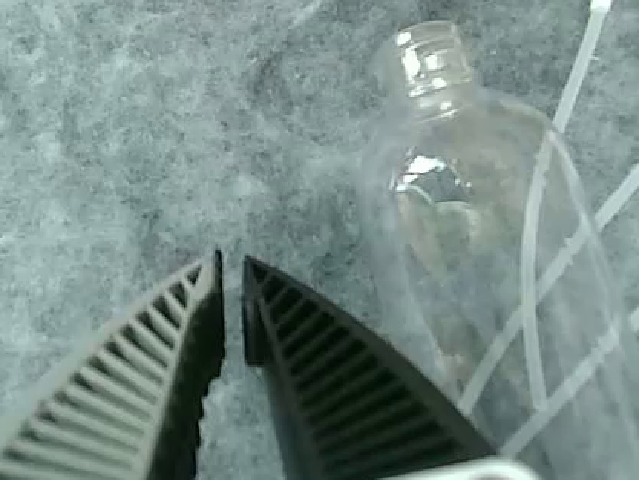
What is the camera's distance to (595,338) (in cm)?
15.3

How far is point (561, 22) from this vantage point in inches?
6.71

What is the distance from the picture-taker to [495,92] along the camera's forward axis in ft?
0.551

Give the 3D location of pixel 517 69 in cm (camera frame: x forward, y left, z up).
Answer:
(16.9, -4.8, 4.2)

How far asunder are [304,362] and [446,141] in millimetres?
73

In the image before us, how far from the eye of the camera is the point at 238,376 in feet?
0.530

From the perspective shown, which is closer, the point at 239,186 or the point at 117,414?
the point at 117,414

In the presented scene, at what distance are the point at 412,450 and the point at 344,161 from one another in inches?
3.56

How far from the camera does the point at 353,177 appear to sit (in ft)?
0.543

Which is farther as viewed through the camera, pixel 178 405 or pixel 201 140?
pixel 201 140

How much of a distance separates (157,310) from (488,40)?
10.7 cm

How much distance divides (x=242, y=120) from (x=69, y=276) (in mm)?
56

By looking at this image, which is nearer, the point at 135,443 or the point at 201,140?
the point at 135,443

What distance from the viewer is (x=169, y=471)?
0.312ft

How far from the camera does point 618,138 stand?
0.166m

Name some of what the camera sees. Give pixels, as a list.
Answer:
- clear plastic bottle (500, 272)

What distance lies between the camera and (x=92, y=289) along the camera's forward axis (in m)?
0.163

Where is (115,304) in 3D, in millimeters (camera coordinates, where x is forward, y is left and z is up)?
(162, 48, -15)
